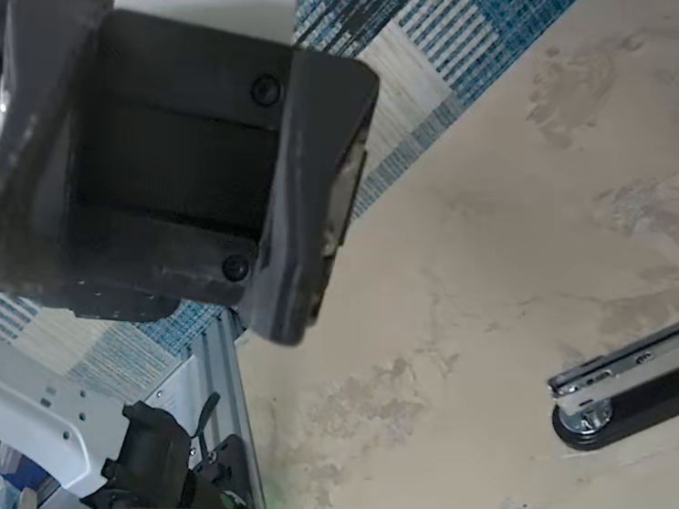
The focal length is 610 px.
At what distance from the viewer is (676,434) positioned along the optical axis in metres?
0.368

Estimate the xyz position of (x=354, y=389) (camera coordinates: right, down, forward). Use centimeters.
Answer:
(0.7, 11.0, 54.8)

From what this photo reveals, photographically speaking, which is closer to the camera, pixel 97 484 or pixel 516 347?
pixel 97 484

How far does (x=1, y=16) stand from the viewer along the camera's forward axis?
20.8 centimetres

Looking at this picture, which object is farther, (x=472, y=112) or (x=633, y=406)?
(x=472, y=112)

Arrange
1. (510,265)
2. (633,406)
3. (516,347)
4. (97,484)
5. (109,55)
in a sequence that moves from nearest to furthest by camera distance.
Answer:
1. (109,55)
2. (633,406)
3. (97,484)
4. (516,347)
5. (510,265)

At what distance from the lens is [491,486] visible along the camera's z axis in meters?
0.414

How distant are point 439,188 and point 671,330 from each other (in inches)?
11.79

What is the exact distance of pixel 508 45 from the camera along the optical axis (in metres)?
0.757

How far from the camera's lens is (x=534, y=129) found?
23.66 inches

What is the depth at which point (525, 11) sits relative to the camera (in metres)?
0.746

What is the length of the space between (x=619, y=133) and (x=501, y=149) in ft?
0.344

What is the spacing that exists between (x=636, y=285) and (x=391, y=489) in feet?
0.661

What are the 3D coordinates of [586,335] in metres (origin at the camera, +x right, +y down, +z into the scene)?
(0.149, 0.049, 0.439)

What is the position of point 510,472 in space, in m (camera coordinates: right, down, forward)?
(0.099, 0.127, 0.412)

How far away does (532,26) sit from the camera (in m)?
0.755

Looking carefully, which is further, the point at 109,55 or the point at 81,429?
the point at 81,429

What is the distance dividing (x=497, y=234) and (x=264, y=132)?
41.1 centimetres

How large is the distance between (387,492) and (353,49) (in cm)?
44.8

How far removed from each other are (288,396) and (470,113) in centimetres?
32.8

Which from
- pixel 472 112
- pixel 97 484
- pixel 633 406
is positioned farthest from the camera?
pixel 472 112

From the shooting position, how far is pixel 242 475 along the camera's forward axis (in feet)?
1.868

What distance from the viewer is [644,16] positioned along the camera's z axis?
0.594m
